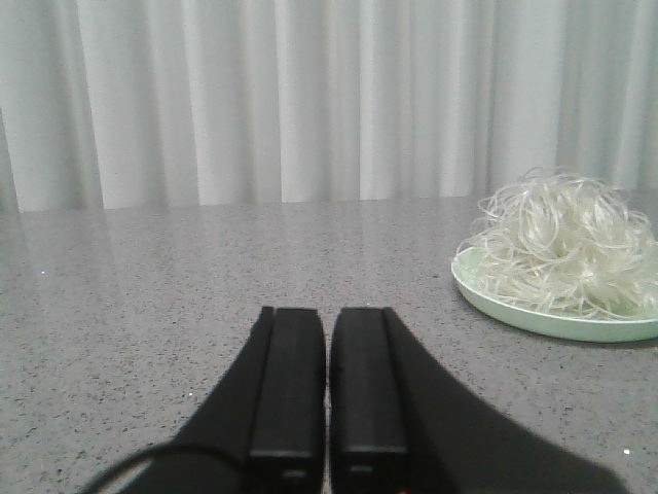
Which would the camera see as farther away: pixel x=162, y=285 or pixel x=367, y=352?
pixel x=162, y=285
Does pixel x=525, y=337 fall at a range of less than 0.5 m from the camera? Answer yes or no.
yes
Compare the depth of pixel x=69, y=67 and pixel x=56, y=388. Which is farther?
pixel x=69, y=67
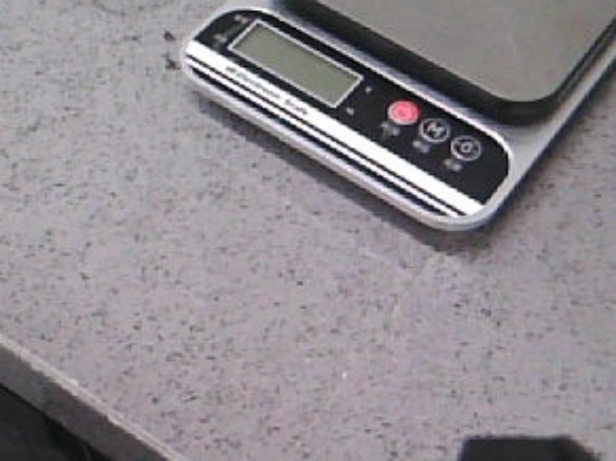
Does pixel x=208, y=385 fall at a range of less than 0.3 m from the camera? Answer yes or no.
no
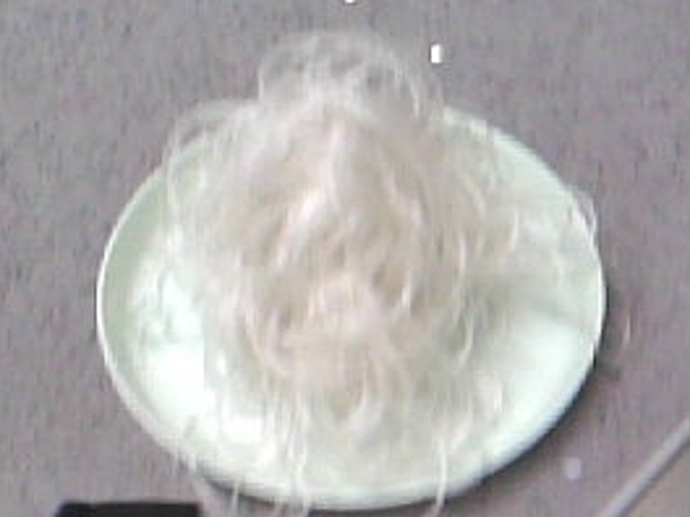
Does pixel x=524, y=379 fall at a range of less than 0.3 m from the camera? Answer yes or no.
no
